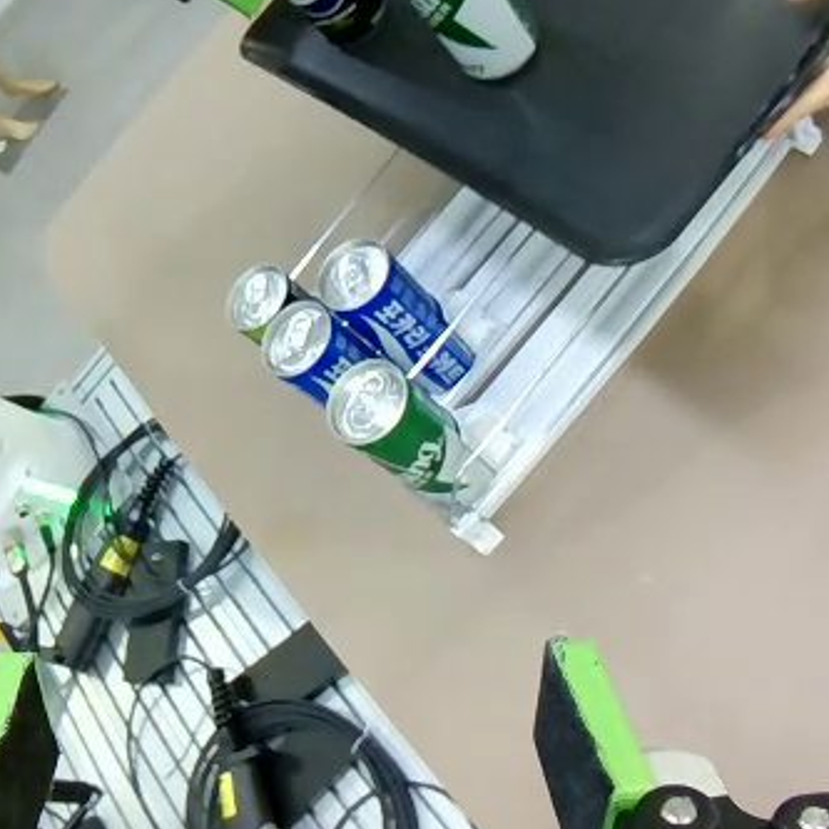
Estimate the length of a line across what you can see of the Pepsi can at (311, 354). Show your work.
Real span ~ 4.7 cm
Opposite edges: (291, 381), (338, 320)
Span in pixels = sqrt((338 - 291)**2 + (381 - 320)**2) = 77 px
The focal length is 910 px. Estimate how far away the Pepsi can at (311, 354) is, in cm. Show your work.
Depth = focal length * real span / span in pixels = 910 * 4.7 / 77 = 55.5 cm
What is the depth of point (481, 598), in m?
0.574
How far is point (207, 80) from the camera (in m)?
1.013
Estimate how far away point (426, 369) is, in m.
0.616
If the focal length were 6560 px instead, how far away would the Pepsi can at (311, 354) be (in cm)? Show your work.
Depth = focal length * real span / span in pixels = 6560 * 4.7 / 77 = 400.4 cm
